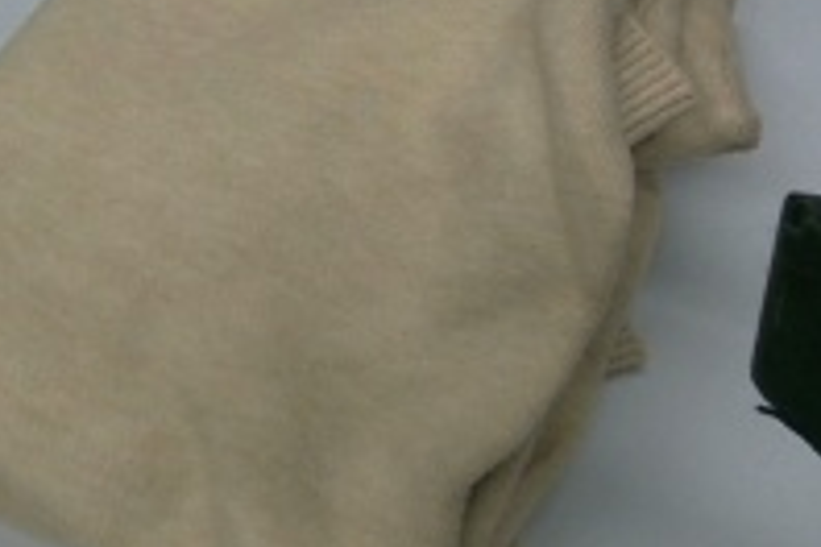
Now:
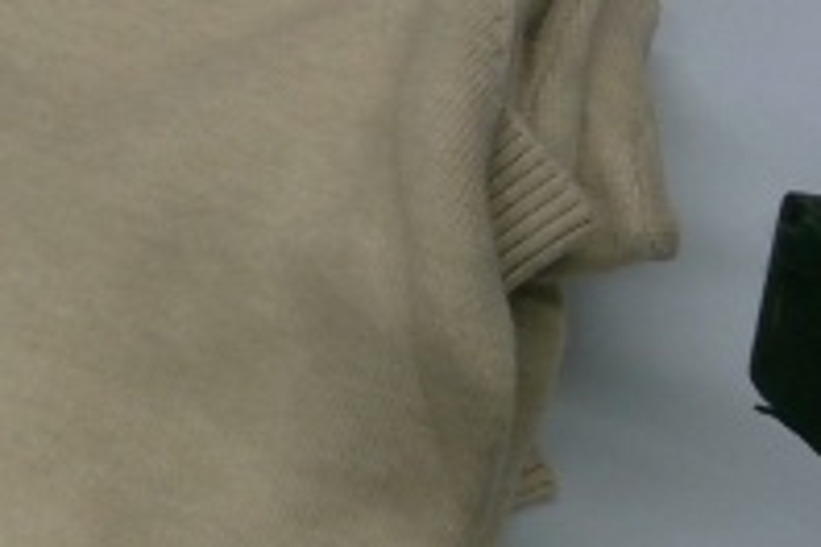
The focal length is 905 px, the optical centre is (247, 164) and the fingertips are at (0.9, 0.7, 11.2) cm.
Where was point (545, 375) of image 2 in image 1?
[643, 248]
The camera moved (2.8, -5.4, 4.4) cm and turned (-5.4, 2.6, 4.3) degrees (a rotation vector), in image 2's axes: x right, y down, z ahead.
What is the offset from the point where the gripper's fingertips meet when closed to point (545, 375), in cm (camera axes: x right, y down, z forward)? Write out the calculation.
In image 1: (643, 248)
Lens distortion: small
With the camera's turn undone = (643, 248) rotated by (5.4, -2.6, -4.3) degrees = (596, 134)
Parallax in y = 134 - 375 = -241 px
Pixels from centre = 134 - 164 = -30 px
Depth = (focal length × move down - pixels from centre × move ahead) / parallax = (905 × (-5.4) - (-30) × 4.4) / (-241) = (-4887 - (-132)) / (-241) = -4755 / (-241) = 19.7 cm
Right of the camera = (x - centre x) × depth / focal length = (545 - 247) × 19.7 / 905 = 6.5 cm
Down from the camera = (y - centre y) × depth / focal length = (375 - 164) × 19.7 / 905 = 4.6 cm
Offset = (right, down, depth) - fingertips = (6.5, 4.6, 19.7) - (0.9, 0.7, 11.2) = (5.6, 3.9, 8.5) cm
Between the fingers? no
